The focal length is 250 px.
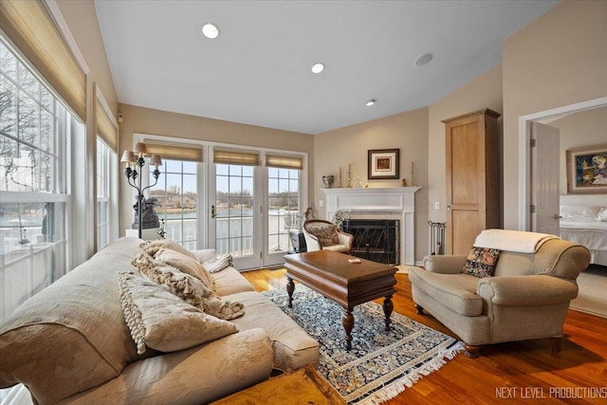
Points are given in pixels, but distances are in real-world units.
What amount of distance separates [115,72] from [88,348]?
122 inches

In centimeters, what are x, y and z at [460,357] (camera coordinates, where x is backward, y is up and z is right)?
(-188, -118, 120)

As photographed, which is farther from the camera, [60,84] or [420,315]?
[420,315]

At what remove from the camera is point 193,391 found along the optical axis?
0.83m

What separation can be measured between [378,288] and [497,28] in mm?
3208

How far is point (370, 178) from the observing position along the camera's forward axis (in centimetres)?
457

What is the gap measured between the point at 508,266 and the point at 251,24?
11.1ft

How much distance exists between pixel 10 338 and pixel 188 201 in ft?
10.8

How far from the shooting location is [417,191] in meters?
4.26

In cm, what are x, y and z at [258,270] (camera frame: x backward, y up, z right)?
(-426, -118, -78)

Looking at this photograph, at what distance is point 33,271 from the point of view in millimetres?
1229

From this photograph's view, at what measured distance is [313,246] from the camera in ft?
12.6

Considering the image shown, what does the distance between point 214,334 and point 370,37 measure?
3132 mm

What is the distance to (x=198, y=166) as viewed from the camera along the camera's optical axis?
3.85m

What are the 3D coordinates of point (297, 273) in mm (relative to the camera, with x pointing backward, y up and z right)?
(-2623, -759, -66)

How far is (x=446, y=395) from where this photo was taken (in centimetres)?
153

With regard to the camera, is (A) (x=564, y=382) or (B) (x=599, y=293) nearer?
(A) (x=564, y=382)

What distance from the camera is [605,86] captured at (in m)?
2.30

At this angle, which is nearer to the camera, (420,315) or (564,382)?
(564,382)

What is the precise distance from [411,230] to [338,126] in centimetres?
237

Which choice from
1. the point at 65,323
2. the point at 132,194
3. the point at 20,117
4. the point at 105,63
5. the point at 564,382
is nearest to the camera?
the point at 65,323

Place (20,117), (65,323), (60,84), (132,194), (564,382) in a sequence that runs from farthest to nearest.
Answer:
(132,194)
(564,382)
(60,84)
(20,117)
(65,323)

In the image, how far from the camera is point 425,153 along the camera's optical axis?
13.8 feet
